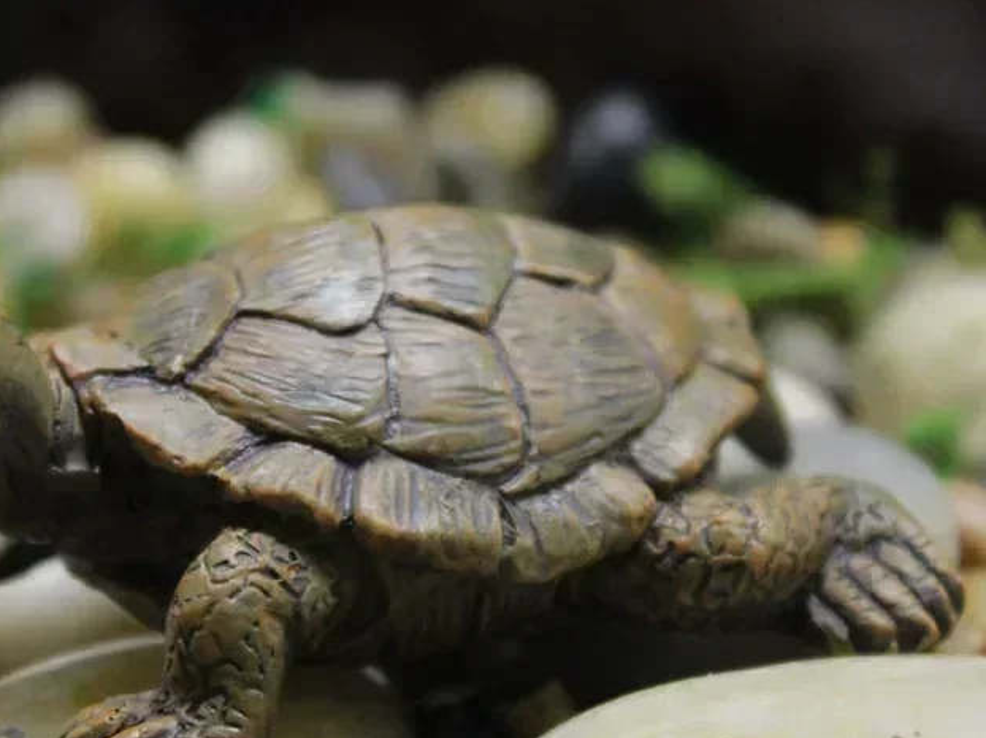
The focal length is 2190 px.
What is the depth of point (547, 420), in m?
0.154
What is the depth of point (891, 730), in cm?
14.2
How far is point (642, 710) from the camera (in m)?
0.148
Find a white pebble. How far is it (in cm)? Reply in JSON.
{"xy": [29, 620], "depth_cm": 17.5}
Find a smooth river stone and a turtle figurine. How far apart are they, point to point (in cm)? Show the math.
Smooth river stone: at (869, 467), depth ≈ 18.3 cm
Turtle figurine: at (360, 466), depth ≈ 15.1 cm
Gap across the image ≈ 4.3 cm
Depth gap = 18.3 − 15.1 = 3.2 cm
Straight-line distance = √(gap across the image² + depth gap²) = √(4.3² + 3.2²) = 5.4 cm
